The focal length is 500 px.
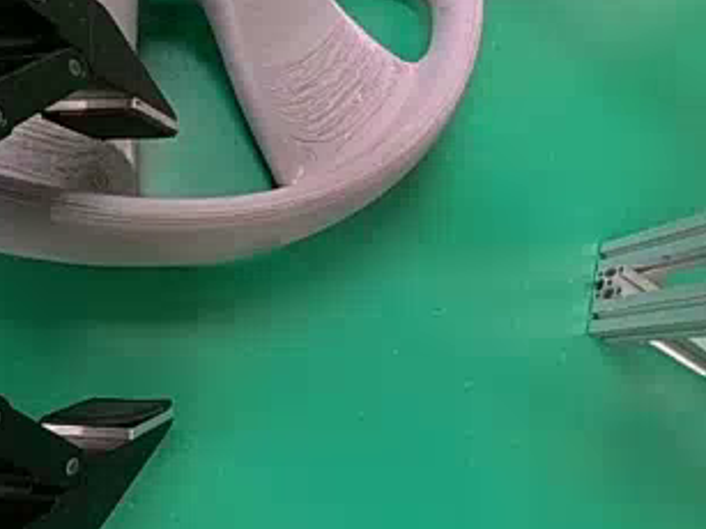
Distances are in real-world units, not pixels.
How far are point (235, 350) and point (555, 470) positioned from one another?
178 mm

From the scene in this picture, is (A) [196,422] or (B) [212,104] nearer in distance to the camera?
(A) [196,422]

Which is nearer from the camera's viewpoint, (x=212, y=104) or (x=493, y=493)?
(x=212, y=104)

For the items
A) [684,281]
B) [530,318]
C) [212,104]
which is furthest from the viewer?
[684,281]

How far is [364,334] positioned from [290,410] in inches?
1.78

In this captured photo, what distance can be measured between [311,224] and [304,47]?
0.091 meters

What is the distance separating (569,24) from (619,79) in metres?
0.058

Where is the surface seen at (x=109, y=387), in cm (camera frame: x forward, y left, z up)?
(17.2, 8.1, -4.1)

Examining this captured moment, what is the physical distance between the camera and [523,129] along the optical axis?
29.5 cm

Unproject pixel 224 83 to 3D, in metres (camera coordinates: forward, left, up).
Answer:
(0.209, 0.053, 0.074)

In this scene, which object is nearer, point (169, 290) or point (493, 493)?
point (169, 290)

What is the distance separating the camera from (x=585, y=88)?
0.335 m

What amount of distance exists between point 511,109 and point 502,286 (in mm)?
112

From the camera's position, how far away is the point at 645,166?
347 millimetres

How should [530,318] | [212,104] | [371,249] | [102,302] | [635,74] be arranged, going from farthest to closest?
1. [635,74]
2. [530,318]
3. [371,249]
4. [212,104]
5. [102,302]

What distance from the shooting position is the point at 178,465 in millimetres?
175

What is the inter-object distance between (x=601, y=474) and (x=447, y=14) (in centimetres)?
25.9

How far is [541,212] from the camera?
0.938 ft

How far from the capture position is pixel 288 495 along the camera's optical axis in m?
0.190

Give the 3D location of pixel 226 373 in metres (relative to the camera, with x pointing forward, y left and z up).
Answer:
(0.189, 0.047, -0.041)

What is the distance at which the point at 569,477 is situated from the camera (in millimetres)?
253

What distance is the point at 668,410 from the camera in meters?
0.300

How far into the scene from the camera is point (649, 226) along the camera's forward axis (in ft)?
1.086
